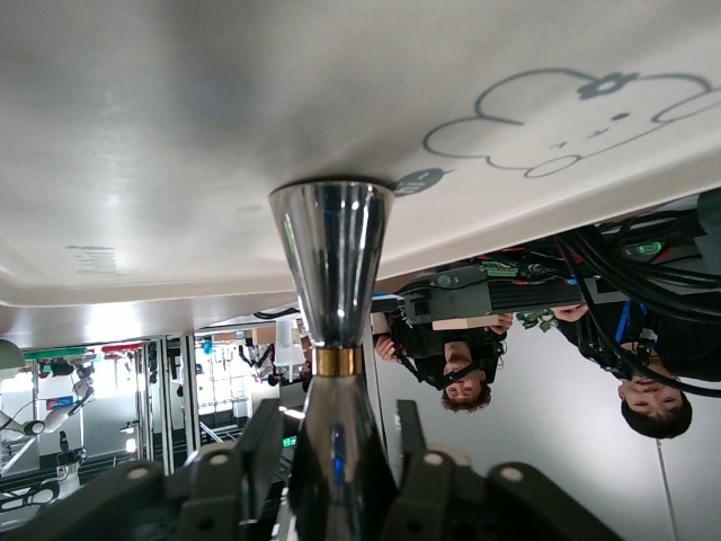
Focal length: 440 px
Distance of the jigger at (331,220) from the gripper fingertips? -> roughly 0.087 meters
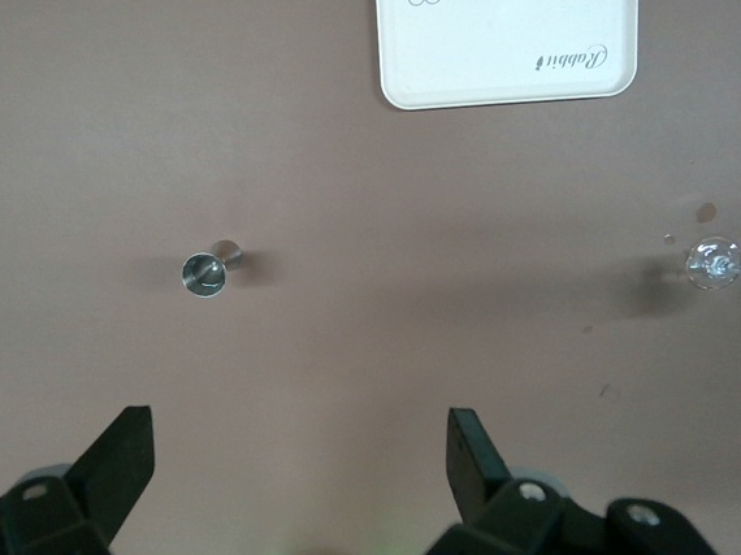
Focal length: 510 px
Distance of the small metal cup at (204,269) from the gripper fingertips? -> roughly 0.395 meters
